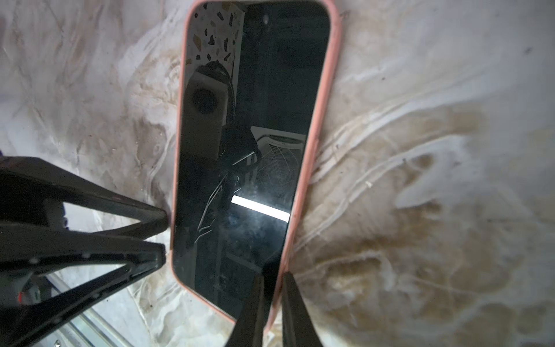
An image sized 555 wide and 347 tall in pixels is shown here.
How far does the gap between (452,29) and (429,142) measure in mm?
35

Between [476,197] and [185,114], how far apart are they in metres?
0.129

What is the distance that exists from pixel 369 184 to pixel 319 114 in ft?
0.112

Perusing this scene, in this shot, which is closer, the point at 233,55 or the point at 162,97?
the point at 233,55

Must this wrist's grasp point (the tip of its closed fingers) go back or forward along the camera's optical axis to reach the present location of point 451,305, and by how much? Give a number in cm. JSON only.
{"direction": "back", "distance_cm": 2.0}

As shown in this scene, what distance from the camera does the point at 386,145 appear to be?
0.250 feet

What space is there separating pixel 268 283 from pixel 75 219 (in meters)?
0.219

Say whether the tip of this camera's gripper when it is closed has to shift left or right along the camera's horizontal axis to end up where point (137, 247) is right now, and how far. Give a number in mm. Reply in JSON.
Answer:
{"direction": "left", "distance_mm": 70}

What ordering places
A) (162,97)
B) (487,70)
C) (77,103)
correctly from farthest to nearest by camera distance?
1. (77,103)
2. (162,97)
3. (487,70)

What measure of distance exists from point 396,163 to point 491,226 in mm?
35

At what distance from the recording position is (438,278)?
7.5cm

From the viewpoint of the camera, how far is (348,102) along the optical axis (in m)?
0.080

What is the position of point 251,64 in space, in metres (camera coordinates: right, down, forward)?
(-0.010, -0.045, 0.087)

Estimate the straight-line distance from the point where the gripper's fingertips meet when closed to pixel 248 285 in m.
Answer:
0.015

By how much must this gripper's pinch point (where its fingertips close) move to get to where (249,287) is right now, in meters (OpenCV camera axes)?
(-0.012, 0.006, 0.007)

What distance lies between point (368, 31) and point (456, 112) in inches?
1.63

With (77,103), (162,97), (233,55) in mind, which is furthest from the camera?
(77,103)

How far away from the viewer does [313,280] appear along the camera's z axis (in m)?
0.096

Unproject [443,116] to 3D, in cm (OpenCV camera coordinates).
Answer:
(5.9, -1.8, 6.8)

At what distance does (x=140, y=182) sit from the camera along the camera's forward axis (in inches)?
5.62

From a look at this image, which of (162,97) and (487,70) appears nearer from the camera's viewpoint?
(487,70)

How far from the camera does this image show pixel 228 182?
0.099 m

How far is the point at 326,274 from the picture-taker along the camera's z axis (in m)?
0.093

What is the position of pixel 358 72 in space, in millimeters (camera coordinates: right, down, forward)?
(33, -37, 77)

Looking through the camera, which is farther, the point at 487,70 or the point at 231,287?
the point at 231,287

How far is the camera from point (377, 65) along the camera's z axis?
0.243 feet

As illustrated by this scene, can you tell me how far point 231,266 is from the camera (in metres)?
0.104
